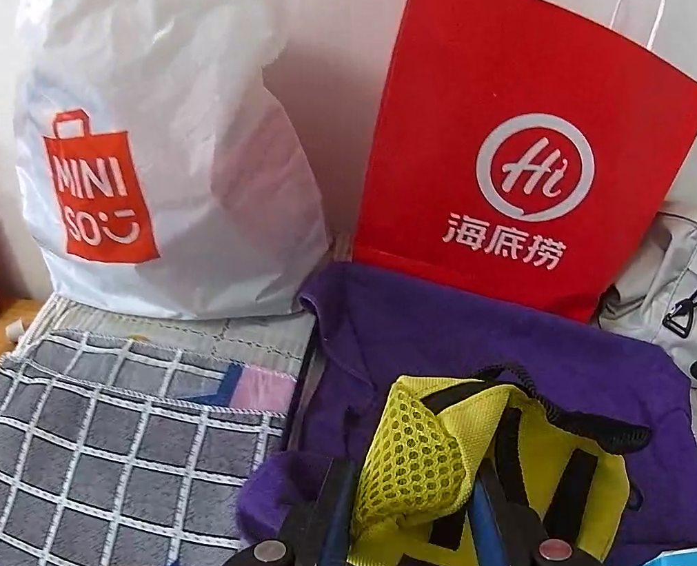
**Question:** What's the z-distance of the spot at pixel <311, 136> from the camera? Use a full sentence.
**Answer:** The distance between the lens and the spot at pixel <311, 136> is 38.2 centimeters.

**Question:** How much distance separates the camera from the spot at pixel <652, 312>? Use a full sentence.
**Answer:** The depth at the spot at pixel <652, 312> is 33.0 centimeters.

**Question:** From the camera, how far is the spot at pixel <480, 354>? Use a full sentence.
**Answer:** The distance from the camera to the spot at pixel <480, 354> comes out to 32.3 centimeters.

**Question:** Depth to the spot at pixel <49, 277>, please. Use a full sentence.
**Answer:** The distance from the camera to the spot at pixel <49, 277> comes out to 33.8 centimeters.

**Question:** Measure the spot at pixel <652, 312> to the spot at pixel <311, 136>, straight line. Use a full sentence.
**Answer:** The straight-line distance between the spot at pixel <652, 312> and the spot at pixel <311, 136> is 36.4 centimeters.

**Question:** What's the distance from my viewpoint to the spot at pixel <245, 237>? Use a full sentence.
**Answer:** In camera coordinates, the spot at pixel <245, 237> has a depth of 26.3 centimeters.

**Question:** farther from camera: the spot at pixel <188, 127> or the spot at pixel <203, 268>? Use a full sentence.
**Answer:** Given the spot at pixel <188, 127> and the spot at pixel <203, 268>, the farther one from the lens is the spot at pixel <203, 268>.

